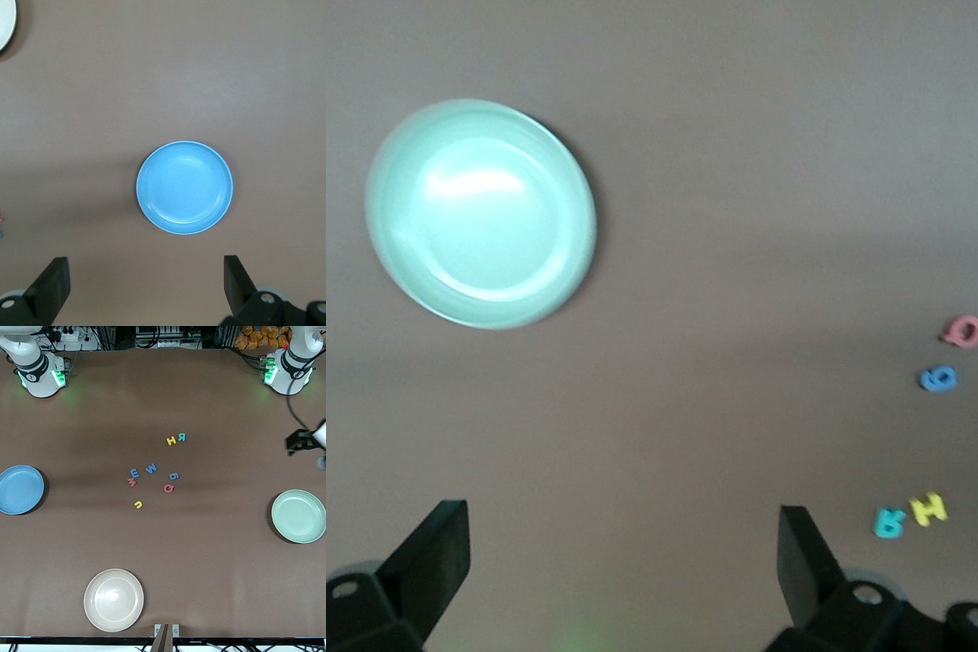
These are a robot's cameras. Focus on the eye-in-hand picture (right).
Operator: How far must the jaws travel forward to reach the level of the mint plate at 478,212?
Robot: About 13.4 in, forward only.
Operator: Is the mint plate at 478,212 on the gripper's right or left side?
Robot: My answer: left.
